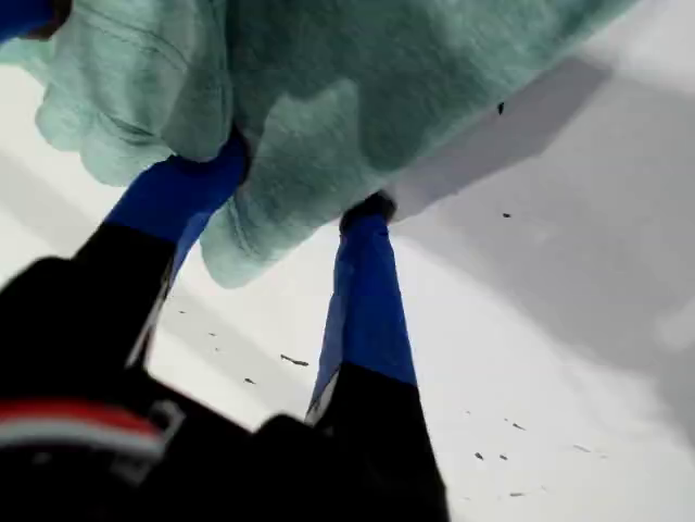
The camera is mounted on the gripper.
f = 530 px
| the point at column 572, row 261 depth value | 0.14 metres. |
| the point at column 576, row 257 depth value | 0.14 metres. |
